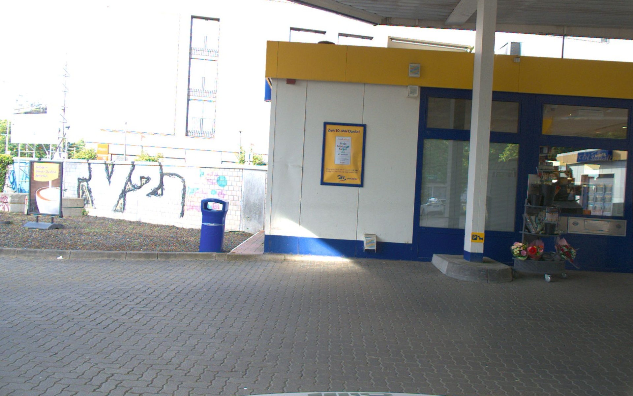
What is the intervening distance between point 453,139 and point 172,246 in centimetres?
557

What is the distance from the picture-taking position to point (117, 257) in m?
9.24

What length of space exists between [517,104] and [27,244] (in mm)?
9313

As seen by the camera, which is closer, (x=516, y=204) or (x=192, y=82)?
(x=516, y=204)

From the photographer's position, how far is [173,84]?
38.9m

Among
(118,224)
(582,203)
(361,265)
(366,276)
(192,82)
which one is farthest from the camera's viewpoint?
(192,82)

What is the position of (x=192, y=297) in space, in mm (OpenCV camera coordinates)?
(-1593, 1207, 6559)

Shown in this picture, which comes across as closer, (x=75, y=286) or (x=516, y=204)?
(x=75, y=286)

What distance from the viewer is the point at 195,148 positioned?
3923 cm

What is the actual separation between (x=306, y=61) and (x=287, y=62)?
12.4 inches

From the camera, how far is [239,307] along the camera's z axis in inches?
244

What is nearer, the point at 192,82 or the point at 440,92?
the point at 440,92

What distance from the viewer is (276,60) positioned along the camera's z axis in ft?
29.9

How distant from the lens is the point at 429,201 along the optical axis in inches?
366

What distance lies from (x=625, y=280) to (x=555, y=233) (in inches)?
56.8

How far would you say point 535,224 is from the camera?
825cm

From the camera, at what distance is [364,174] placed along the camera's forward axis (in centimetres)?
924

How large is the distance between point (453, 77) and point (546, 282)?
140 inches

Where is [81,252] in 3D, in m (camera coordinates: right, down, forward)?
(-4.18, 0.96, 9.26)

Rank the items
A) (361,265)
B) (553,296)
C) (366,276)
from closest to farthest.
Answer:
1. (553,296)
2. (366,276)
3. (361,265)

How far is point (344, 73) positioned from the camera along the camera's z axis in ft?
29.9

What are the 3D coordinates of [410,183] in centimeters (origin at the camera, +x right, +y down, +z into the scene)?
(155, -18, 925)

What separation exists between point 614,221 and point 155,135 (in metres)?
34.3
